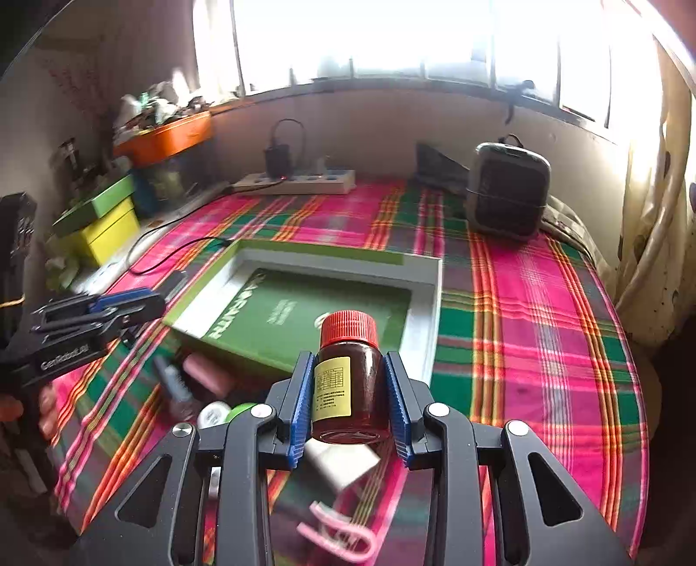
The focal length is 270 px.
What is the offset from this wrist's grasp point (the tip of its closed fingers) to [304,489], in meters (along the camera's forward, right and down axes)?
(0.014, -0.029, 0.096)

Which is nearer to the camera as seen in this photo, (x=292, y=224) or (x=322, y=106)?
(x=292, y=224)

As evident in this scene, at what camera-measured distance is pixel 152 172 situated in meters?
0.49

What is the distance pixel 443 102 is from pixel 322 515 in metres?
0.59

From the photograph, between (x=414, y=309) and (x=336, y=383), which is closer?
(x=336, y=383)

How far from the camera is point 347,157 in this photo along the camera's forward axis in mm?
525

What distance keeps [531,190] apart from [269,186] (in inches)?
18.19

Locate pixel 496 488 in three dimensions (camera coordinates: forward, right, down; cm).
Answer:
(5.3, 4.4, 5.7)

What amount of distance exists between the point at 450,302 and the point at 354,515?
211 millimetres

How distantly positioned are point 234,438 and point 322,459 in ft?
0.34

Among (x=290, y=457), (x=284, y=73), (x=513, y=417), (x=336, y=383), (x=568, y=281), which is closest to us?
(x=290, y=457)

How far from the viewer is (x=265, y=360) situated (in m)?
0.18

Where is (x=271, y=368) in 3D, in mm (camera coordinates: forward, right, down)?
(182, -54, 55)

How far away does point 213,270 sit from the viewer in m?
0.28

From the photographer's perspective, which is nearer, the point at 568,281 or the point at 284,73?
the point at 568,281

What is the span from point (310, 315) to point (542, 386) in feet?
0.74

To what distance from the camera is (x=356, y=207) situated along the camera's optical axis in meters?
0.43

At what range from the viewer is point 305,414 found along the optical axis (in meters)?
0.08

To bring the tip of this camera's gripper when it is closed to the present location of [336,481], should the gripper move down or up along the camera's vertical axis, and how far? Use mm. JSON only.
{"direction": "down", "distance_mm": 78}

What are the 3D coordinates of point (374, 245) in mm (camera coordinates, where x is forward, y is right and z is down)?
(339, 36, -60)

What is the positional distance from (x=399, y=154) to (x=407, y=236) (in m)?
0.25

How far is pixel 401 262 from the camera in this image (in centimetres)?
26.4

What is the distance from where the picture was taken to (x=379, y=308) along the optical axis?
256 millimetres

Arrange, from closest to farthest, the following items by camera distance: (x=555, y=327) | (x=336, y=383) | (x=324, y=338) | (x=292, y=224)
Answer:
(x=336, y=383) → (x=324, y=338) → (x=555, y=327) → (x=292, y=224)

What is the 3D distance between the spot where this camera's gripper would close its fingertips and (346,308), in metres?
0.13

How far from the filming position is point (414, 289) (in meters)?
0.27

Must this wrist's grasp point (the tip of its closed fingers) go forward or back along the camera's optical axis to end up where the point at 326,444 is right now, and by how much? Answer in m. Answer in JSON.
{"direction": "forward", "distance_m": 0.021}
